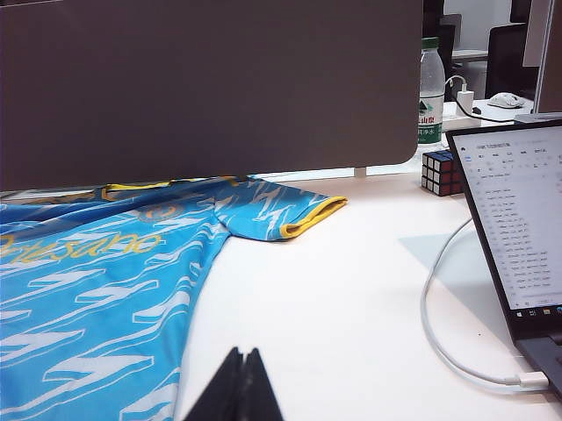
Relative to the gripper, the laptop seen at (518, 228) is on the right.
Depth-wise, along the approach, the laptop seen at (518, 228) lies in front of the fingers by 24.1 centimeters.
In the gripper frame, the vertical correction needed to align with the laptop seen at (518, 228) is 12.1 centimeters down.
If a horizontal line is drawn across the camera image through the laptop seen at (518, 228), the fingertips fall below it.
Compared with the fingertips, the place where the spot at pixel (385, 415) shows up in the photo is lower.
